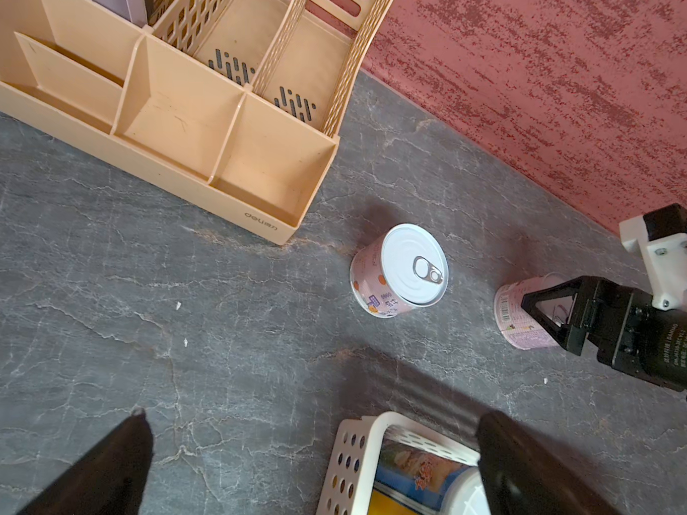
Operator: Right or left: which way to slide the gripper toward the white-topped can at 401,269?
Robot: right
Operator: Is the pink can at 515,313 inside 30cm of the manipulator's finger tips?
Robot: nope
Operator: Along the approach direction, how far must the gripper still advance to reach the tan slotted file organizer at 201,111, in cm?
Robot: 24.7cm
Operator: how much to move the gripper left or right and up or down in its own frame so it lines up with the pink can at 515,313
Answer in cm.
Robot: right by 23.5cm, down by 16.5cm
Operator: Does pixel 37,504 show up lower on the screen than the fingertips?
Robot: yep
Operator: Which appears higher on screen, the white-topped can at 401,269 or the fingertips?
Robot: the white-topped can at 401,269
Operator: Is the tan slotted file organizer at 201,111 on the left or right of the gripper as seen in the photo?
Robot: left
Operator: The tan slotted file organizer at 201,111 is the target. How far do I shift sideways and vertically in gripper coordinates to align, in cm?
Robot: left by 9.7cm, up by 4.7cm
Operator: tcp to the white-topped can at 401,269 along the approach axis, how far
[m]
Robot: 0.202m
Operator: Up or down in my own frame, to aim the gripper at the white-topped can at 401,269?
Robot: down
